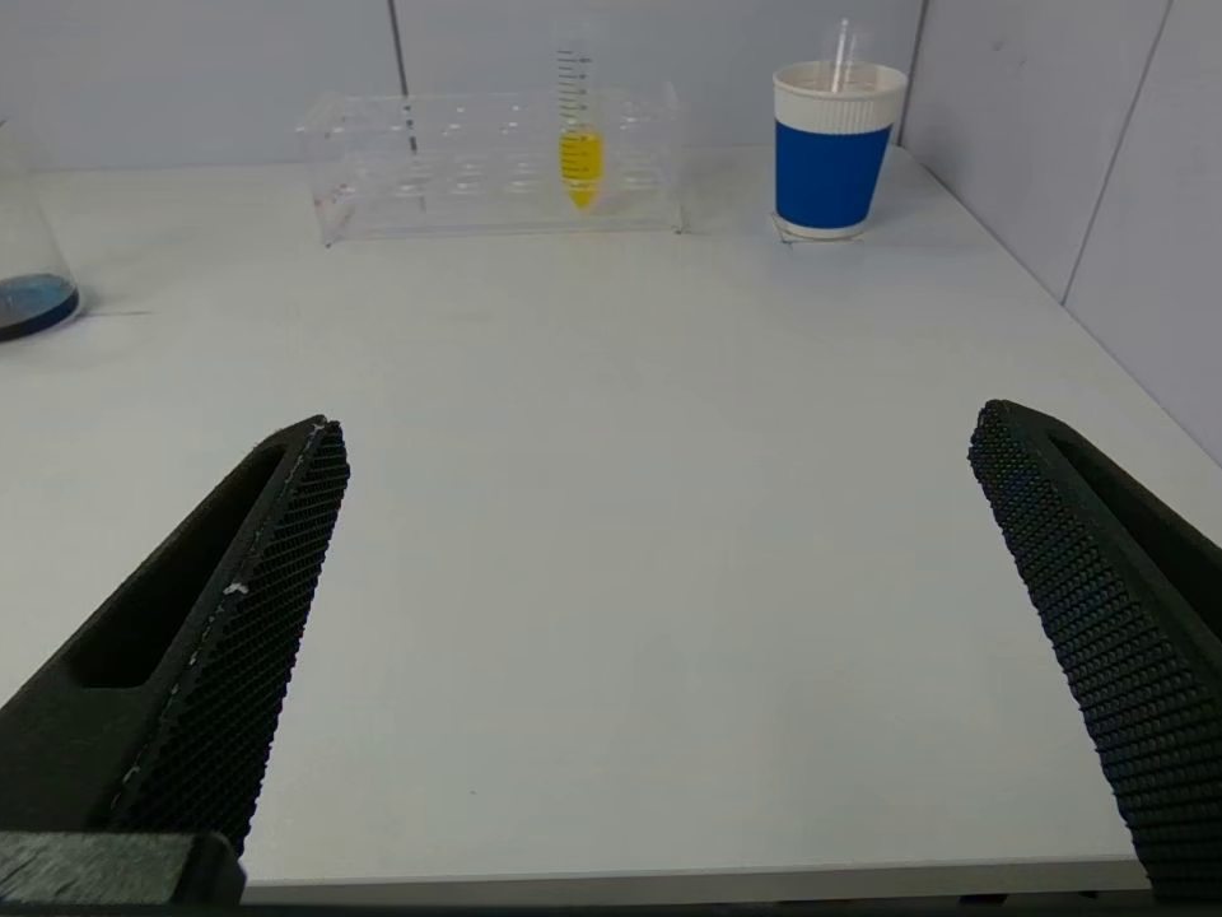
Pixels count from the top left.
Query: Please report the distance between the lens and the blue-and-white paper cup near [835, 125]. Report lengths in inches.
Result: approx. 18.4 inches
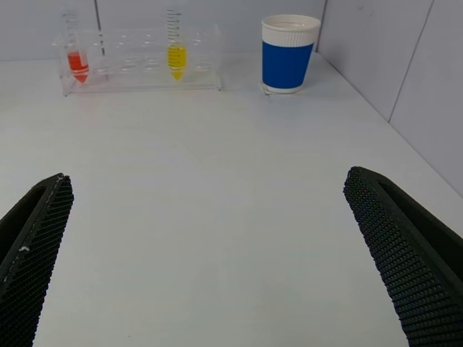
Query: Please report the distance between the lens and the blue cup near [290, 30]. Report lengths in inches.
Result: approx. 17.7 inches
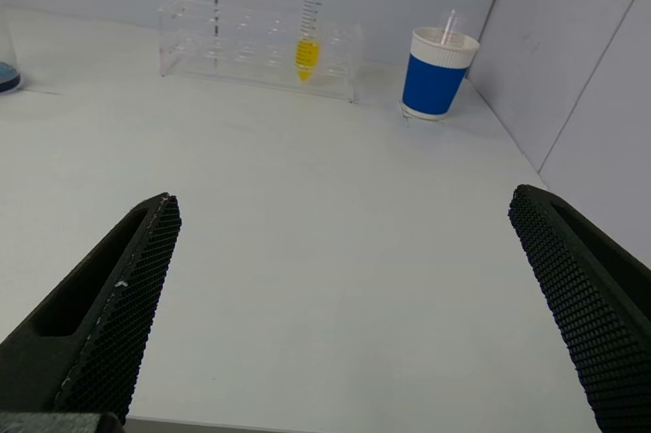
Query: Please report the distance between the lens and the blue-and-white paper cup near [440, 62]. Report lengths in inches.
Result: approx. 18.9 inches
